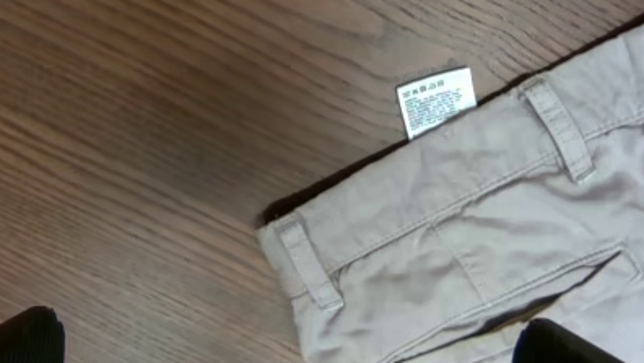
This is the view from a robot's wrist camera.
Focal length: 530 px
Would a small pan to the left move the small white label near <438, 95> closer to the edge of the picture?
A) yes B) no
A
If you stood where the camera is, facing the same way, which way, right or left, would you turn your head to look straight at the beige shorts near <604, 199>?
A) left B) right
B
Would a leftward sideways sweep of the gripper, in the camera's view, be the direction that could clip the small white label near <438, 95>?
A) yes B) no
B
